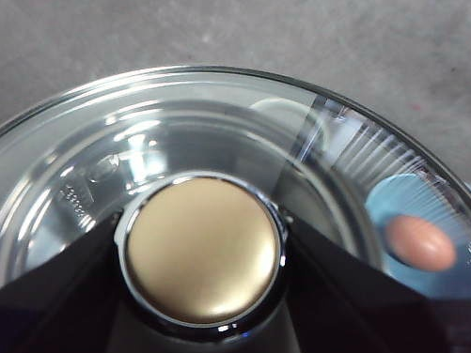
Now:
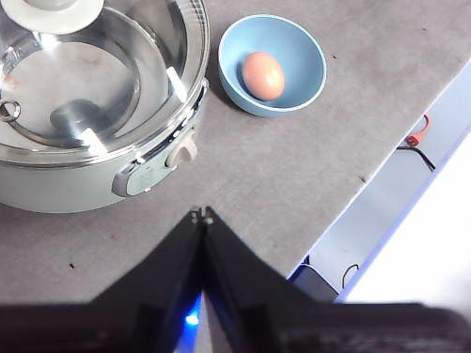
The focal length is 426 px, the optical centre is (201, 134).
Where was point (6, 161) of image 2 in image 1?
out of view
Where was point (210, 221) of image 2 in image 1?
on the gripper
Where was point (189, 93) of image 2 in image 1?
hidden
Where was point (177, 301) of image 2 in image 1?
on the gripper
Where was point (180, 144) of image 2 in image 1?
out of view
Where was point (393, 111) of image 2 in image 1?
out of view
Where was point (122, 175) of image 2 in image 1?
out of view
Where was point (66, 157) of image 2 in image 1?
out of view
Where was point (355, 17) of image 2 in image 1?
out of view
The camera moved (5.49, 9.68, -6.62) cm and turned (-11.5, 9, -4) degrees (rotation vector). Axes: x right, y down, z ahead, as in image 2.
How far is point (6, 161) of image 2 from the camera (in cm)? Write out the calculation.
Match in image 1: out of view, so can't triangulate
Estimated depth ≈ 28.4 cm
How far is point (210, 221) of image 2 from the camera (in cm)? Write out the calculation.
Match in image 1: it moves with the camera, so can't triangulate
Estimated depth ≈ 11.9 cm
